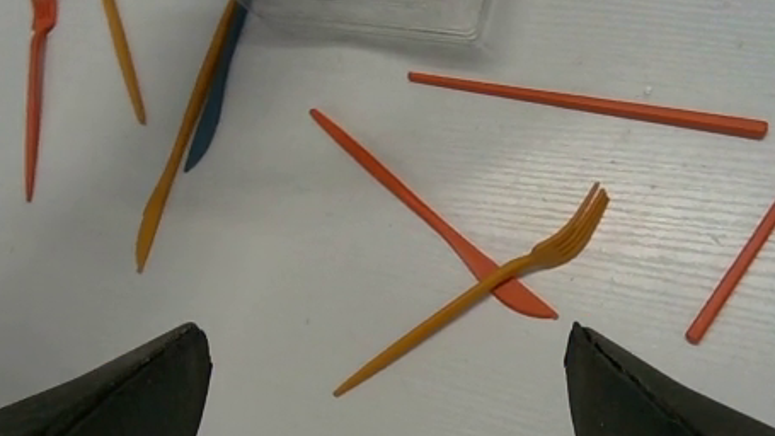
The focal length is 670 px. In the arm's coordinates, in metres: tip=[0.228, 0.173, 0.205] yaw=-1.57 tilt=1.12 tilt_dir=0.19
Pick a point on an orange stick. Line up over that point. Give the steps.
Orange stick: at (760, 237)
Where the gripper would land: (546, 374)
Error right in the picture ≈ 0.100 m
Error up in the picture ≈ 0.060 m
Picture right, in the arm's axes = (cos(yaw), sin(yaw)) = (cos(-1.57), sin(-1.57)) = (0.001, -1.000)
Picture up, in the arm's axes = (-sin(yaw), cos(yaw)) = (1.000, 0.001)
Move = error right · picture right + error up · picture up = 0.100 · (0.001, -1.000) + 0.060 · (1.000, 0.001) = (0.060, -0.100) m
New position = tip + move = (0.228, 0.173) + (0.060, -0.100) = (0.288, 0.073) m
Length of the move = √(0.060² + (-0.100)²) = 0.117 m
Lined up before the move (within 0.02 m)? 0.117 ≥ 0.02, so no
